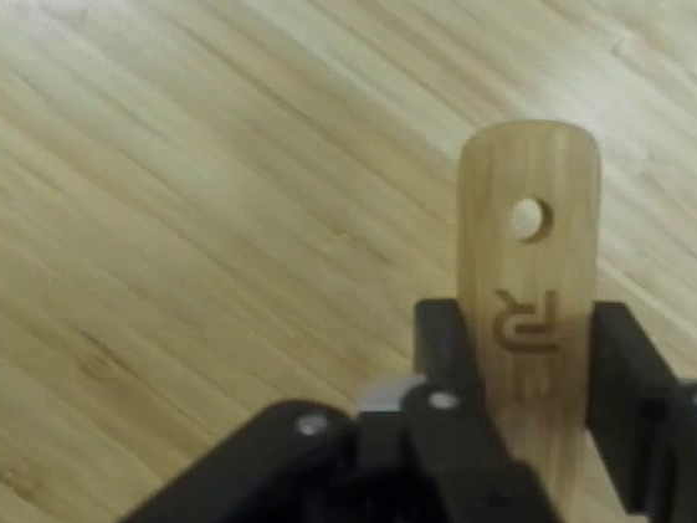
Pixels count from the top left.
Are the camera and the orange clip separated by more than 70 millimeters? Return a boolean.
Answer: not in this picture
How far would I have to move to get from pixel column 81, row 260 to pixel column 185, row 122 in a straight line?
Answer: 40 millimeters
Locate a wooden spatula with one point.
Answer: column 528, row 273
